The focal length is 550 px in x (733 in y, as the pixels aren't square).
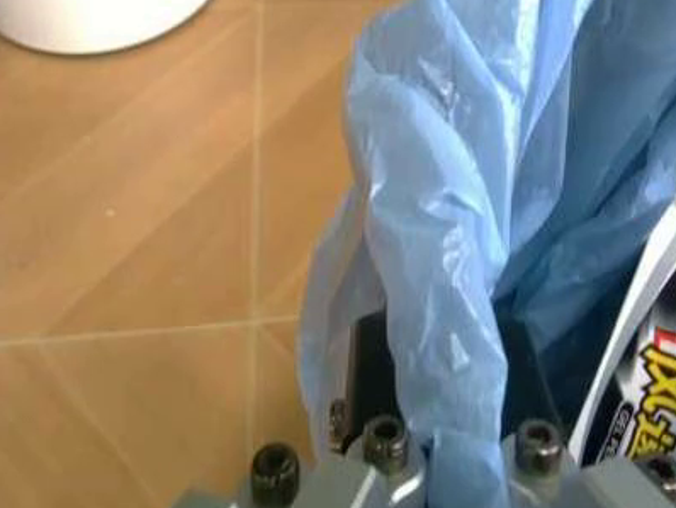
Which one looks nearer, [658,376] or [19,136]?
[658,376]

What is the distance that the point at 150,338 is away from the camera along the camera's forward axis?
0.531 metres

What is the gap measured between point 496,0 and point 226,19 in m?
0.713

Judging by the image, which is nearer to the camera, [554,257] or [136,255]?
[554,257]

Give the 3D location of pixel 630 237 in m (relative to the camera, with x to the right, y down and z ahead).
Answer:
(0.099, -0.004, 0.179)

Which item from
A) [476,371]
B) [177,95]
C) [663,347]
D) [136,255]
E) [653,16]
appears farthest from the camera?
[177,95]

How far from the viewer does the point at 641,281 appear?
175 millimetres

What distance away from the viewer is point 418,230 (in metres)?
0.102

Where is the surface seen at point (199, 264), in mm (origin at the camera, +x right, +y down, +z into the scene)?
(-138, 9, 572)

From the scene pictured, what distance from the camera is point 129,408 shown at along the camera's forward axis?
1.626 ft

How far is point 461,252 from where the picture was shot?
9.9cm

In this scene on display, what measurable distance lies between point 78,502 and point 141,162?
11.55 inches

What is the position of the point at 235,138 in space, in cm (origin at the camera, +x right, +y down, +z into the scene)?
(-11.6, -9.9, 66.0)

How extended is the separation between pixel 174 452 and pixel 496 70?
1.413ft

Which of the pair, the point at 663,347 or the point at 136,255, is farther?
the point at 136,255

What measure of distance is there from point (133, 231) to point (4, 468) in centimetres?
20.4

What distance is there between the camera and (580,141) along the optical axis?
0.570ft

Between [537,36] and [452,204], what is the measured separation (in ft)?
0.113

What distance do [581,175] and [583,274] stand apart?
1.10 inches

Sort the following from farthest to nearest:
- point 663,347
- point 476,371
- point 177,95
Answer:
point 177,95 > point 663,347 > point 476,371

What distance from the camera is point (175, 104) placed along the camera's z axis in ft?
2.258

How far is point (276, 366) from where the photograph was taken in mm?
514

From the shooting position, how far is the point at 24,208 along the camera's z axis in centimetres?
61.2
